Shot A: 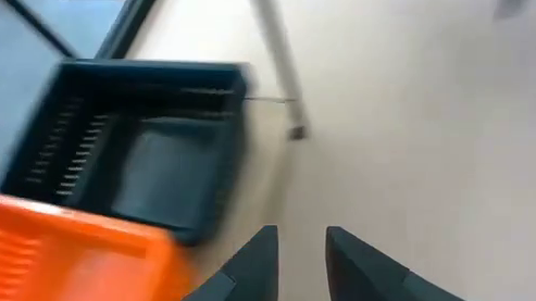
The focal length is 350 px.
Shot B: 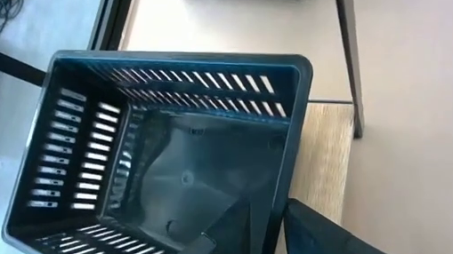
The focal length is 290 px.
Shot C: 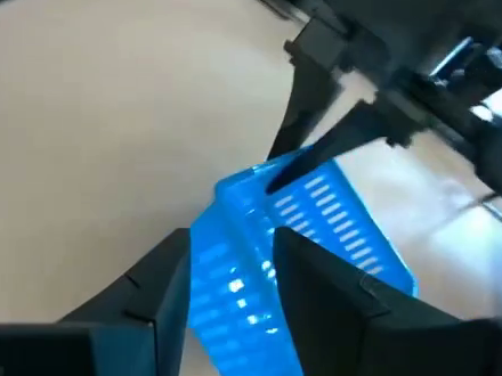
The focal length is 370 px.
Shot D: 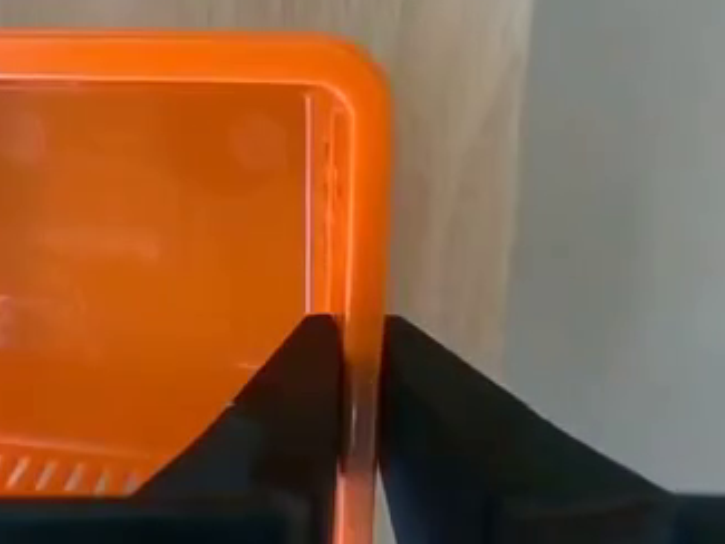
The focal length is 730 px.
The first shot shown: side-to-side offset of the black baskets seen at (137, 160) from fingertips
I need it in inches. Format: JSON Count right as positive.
{"right_in": -5.5}
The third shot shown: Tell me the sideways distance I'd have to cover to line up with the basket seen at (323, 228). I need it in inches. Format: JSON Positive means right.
{"right_in": 1.9}
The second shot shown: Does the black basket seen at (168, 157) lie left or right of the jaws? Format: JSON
{"value": "left"}
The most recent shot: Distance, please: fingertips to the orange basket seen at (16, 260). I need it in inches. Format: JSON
{"value_in": 4.6}
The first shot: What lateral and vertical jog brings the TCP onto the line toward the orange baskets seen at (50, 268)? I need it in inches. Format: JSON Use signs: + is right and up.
{"right_in": -7.8, "up_in": -4.6}
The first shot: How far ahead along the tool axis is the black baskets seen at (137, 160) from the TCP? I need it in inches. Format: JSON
{"value_in": 9.0}
